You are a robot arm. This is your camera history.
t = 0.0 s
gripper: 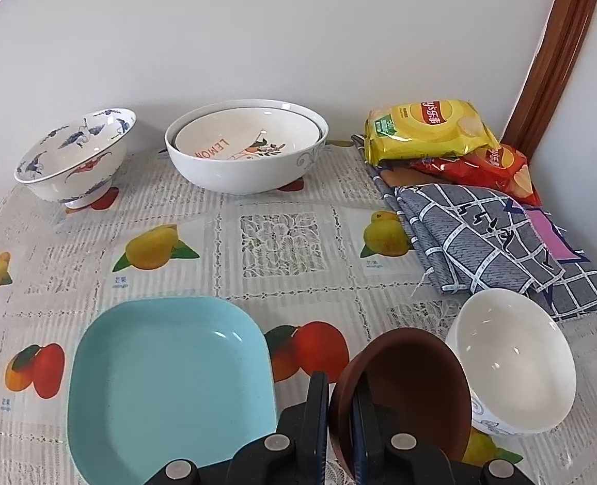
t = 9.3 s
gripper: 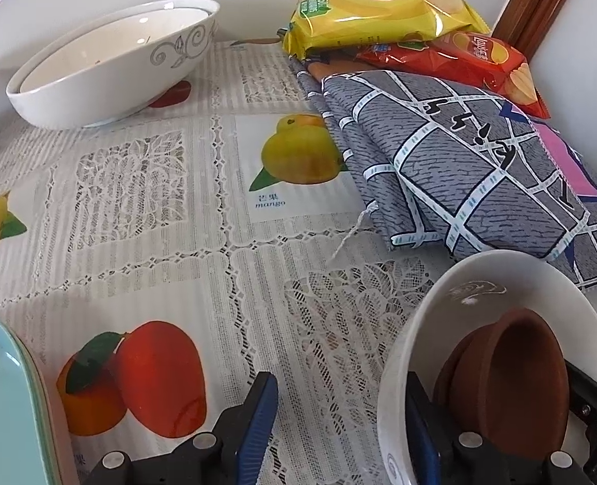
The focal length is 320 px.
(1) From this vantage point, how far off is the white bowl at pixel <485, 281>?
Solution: 4.4 inches
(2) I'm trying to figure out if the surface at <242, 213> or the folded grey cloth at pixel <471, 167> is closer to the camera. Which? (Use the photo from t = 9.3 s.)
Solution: The folded grey cloth at pixel <471, 167>
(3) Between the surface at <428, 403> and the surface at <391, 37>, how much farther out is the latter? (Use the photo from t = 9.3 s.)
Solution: 6.3 inches
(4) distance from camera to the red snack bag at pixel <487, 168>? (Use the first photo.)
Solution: 15.4 inches
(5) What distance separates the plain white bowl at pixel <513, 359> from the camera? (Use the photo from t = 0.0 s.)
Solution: 8.6 inches
